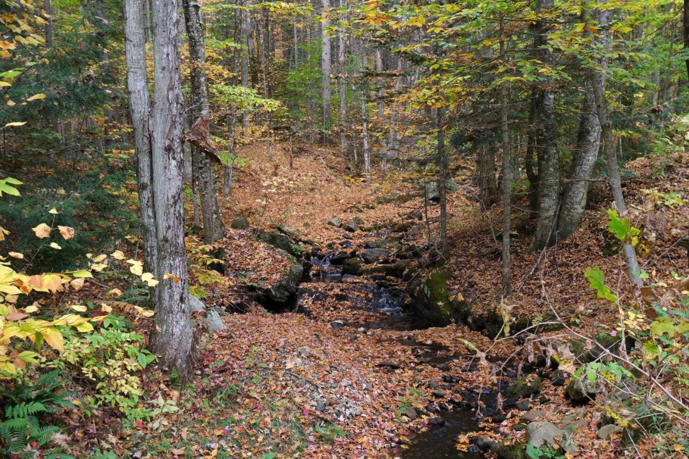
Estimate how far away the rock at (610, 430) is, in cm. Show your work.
Edges: (597, 436), (619, 426)
True span: about 30.0 cm
Apparent span = sqrt((619 - 597)^2 + (436 - 426)^2) = 24 px
Focal length: about 390 px
Depth = focal length * true span / apparent span = 390 * 30.0 / 24 = 487.5 cm
